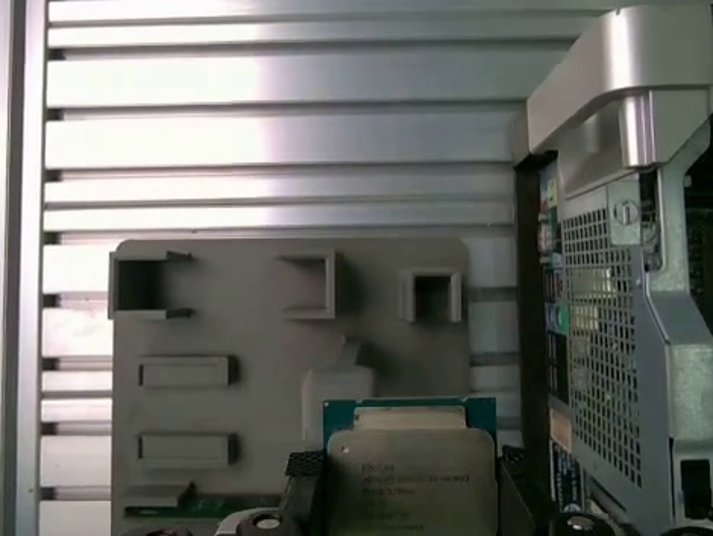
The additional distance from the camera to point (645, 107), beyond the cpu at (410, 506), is six centimetres.
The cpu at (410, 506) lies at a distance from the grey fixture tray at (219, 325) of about twenty-five centimetres.
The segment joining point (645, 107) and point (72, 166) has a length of thirty-four centimetres.
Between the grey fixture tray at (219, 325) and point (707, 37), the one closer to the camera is point (707, 37).
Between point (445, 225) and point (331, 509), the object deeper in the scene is point (445, 225).
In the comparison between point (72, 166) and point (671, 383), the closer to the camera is point (671, 383).
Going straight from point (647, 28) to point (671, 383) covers twelve centimetres.
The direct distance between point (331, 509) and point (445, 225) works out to twenty-five centimetres.
